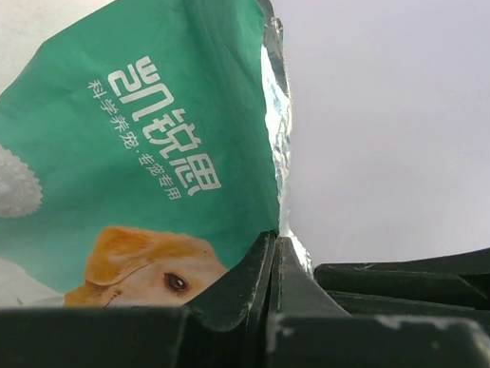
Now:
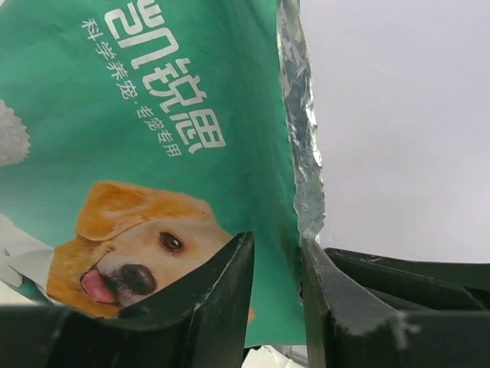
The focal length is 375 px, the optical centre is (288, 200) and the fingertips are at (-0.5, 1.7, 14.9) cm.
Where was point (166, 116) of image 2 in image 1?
[166, 162]
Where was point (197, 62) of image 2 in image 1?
[192, 111]
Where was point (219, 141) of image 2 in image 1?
[215, 183]
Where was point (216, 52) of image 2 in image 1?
[208, 102]
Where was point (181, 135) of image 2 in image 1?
[181, 179]
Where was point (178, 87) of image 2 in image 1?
[175, 134]
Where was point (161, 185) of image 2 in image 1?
[164, 228]
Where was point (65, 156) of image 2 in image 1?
[73, 204]
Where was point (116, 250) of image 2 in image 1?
[123, 294]
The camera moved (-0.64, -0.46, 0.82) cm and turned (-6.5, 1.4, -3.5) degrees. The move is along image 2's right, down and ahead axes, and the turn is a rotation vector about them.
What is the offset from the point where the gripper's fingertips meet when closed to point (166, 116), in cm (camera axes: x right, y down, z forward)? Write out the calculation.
Same point in image 1: (166, 162)
Lens distortion: small
Without the rotation = (166, 162) rotated by (6.5, -1.4, 3.5) degrees = (157, 110)
Disparity in x = 157 - 166 = -9 px, too small to triangulate
Depth ≈ 15.0 cm
Right of the camera = (x - centre x) * depth / focal length = (166 - 288) * 15.0 / 375 = -4.9 cm
Down from the camera = (y - centre y) * depth / focal length = (116 - 200) * 15.0 / 375 = -3.4 cm
From the fingertips = (right, down, depth) - fingertips = (-4.9, -3.4, 15.0) - (-0.5, 1.7, 14.9) = (-4.4, -5.1, 0.1) cm
Would the fingertips close on that exact spot? no
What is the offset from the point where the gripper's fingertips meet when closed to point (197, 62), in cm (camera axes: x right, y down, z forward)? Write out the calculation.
Same point in image 1: (192, 111)
Lens distortion: small
Without the rotation = (192, 111) rotated by (6.5, -1.4, 3.5) degrees = (186, 58)
Disparity in x = 186 - 197 = -11 px
Pixels from centre = 186 - 288 = -102 px
Depth = (focal length * move right - pixels from centre * move ahead) / disparity = (375 * (-0.64) - (-102) * 0.82) / (-11) = (-240 - (-83.64)) / (-11) = -156.36 / (-11) = 14.2 cm
Right of the camera = (x - centre x) * depth / focal length = (197 - 288) * 14.2 / 375 = -3.4 cm
Down from the camera = (y - centre y) * depth / focal length = (62 - 200) * 14.2 / 375 = -5.2 cm
From the fingertips = (right, down, depth) - fingertips = (-3.4, -5.2, 14.2) - (-0.5, 1.7, 14.9) = (-2.9, -6.9, -0.7) cm
Would the fingertips close on that exact spot? no
